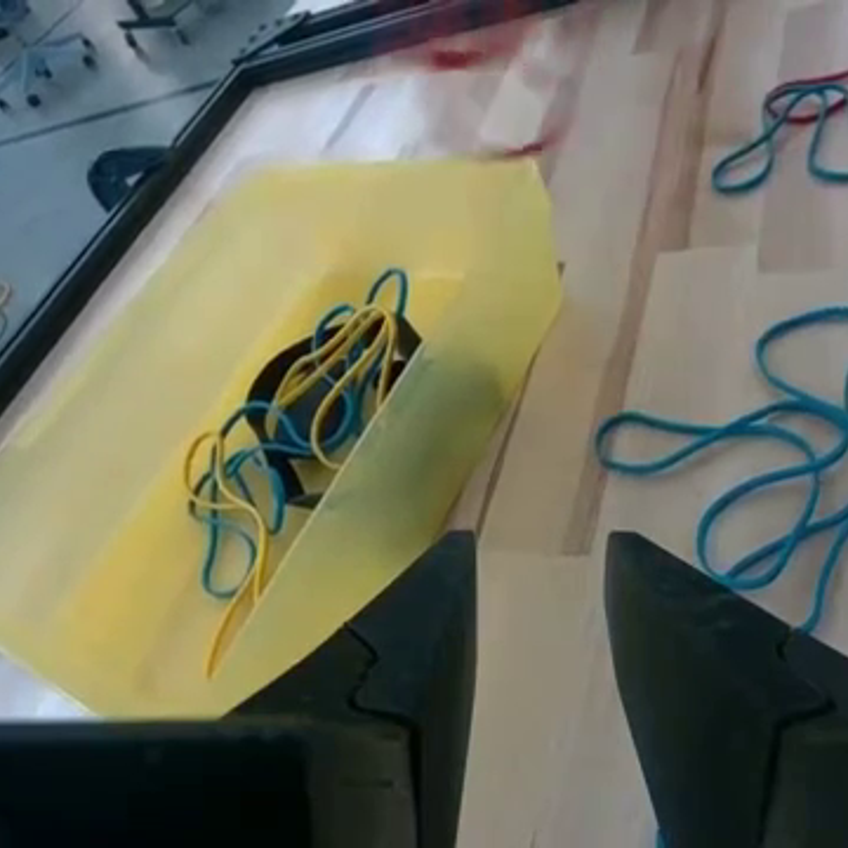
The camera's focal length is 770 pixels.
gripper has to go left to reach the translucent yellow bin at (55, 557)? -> yes
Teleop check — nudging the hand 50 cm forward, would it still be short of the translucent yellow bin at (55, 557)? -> no
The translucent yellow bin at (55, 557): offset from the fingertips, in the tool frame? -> 20.3 cm to the left / 11.8 cm down / 21.0 cm forward
